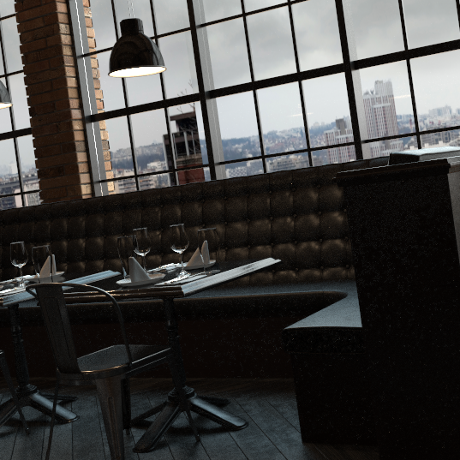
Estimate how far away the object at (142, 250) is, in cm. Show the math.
Opposite edges: (140, 227), (144, 269)
Actual size ≈ 21.6 cm
Apparent size = √((144 - 140)² + (269 - 227)²) = 42 px
Focal length ≈ 760 px
Depth = focal length · actual size / apparent size = 760 · 21.6 / 42 = 390.9 cm
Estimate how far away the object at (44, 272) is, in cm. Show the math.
Opposite edges: (23, 278), (65, 278)
Actual size ≈ 25.0 cm
Apparent size = 65 - 23 = 42 px
Depth = focal length · actual size / apparent size = 760 · 25.0 / 42 = 452.4 cm
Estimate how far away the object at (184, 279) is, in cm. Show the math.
Opposite edges: (154, 286), (205, 273)
Actual size ≈ 24.5 cm
Apparent size = √((205 - 154)² + (286 - 273)²) = 53 px
Depth = focal length · actual size / apparent size = 760 · 24.5 / 53 = 351.3 cm
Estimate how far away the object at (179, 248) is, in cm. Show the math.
Opposite edges: (177, 223), (183, 276)
Actual size ≈ 25.9 cm
Apparent size = √((183 - 177)² + (276 - 223)²) = 53 px
Depth = focal length · actual size / apparent size = 760 · 25.9 / 53 = 371.4 cm
